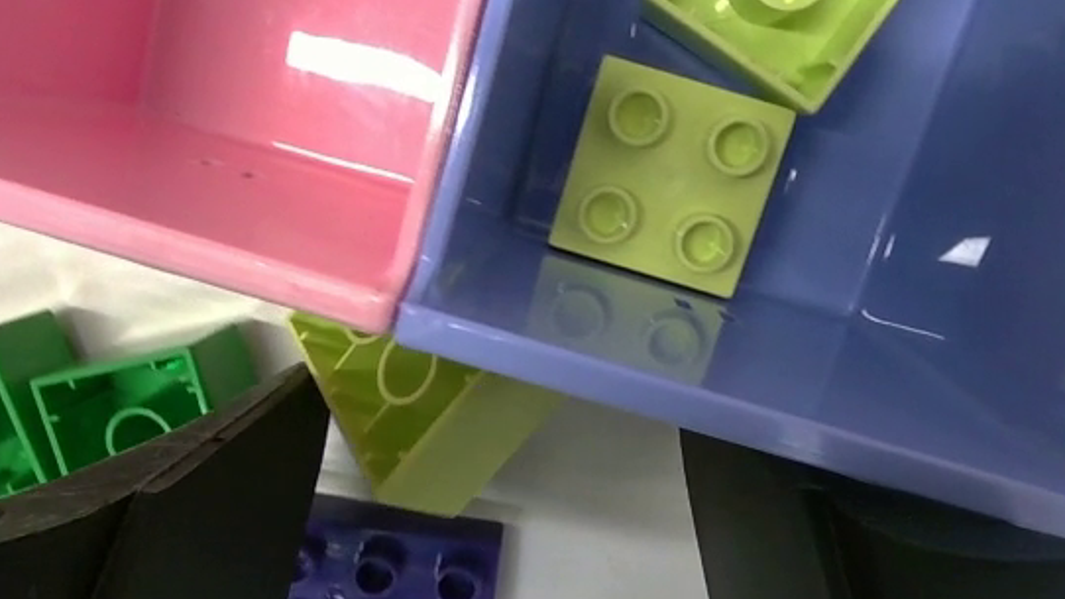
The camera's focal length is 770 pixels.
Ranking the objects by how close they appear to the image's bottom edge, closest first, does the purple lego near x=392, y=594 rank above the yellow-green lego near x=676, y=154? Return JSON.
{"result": "yes"}
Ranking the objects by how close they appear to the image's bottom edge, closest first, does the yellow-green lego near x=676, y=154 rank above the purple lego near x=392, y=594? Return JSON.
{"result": "no"}
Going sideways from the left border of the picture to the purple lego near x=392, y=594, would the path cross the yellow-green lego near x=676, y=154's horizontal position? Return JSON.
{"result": "no"}
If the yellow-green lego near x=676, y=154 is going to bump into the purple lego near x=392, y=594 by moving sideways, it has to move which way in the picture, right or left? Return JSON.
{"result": "left"}
